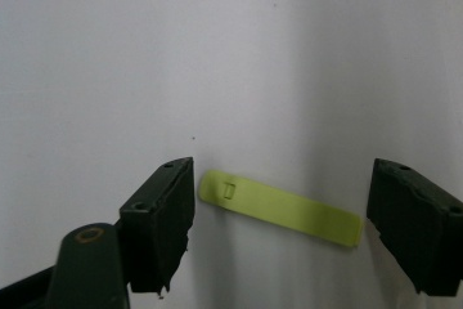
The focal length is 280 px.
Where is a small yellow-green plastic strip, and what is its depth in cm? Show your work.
Pixel: (239, 195)
Edges: (200, 182), (360, 232)
Size in the image = √((360 − 200)² + (232 − 182)²) = 168 px
True size ≈ 6.7 cm
Distance from the camera = focal length × true size ÷ size in the image = 280 × 6.7 ÷ 168 = 11.2 cm
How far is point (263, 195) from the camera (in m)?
0.108
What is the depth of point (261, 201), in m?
0.108
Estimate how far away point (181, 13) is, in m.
0.125
